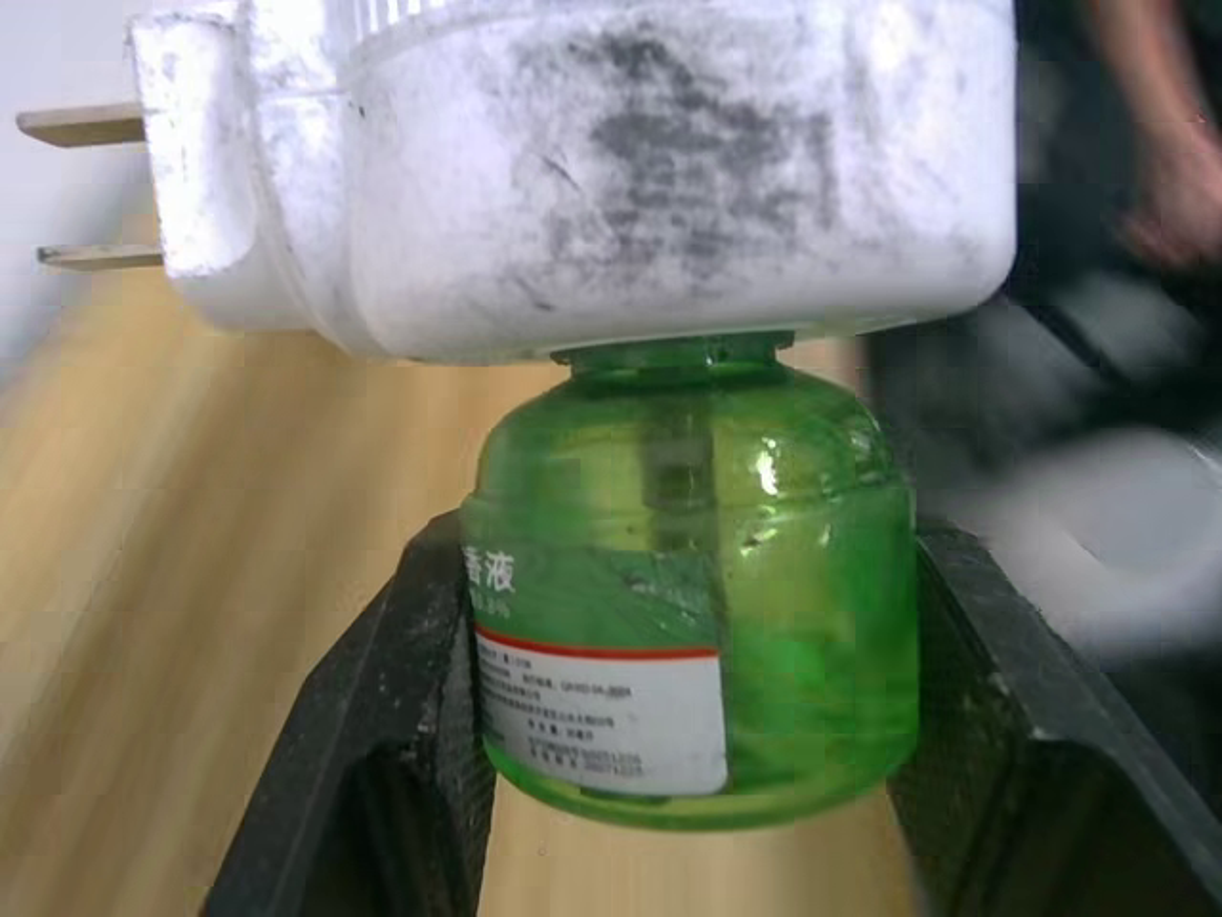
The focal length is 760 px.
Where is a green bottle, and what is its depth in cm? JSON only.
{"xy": [694, 575], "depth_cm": 6.0}
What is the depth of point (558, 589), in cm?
6.3
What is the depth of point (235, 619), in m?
0.214
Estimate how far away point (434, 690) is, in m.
0.060
